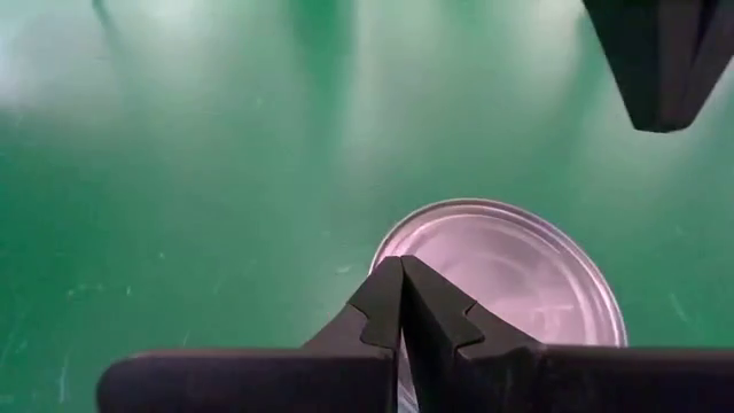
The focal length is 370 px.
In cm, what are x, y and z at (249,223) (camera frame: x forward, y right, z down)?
(16.5, -5.4, 0.6)

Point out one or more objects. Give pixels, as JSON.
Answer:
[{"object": "lid", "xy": [505, 270]}]

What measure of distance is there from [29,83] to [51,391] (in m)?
0.184

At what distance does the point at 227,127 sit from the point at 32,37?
160mm

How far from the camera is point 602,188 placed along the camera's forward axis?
0.193 meters

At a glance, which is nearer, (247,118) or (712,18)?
(712,18)

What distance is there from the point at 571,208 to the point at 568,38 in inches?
6.97

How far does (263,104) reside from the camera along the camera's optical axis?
213 mm

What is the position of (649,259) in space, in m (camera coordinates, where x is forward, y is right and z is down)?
(0.169, 0.128, 0.023)

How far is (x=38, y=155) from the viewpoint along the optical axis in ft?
0.590

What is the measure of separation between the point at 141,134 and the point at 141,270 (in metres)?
0.083

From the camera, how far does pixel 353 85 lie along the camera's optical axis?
0.752 ft

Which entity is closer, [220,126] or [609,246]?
[609,246]

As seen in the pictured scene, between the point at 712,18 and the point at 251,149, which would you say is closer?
the point at 712,18

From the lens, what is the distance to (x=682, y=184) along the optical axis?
20.0 centimetres

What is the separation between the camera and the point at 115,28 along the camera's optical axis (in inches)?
9.88

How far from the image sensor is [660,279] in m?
0.163

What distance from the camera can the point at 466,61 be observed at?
0.255 meters
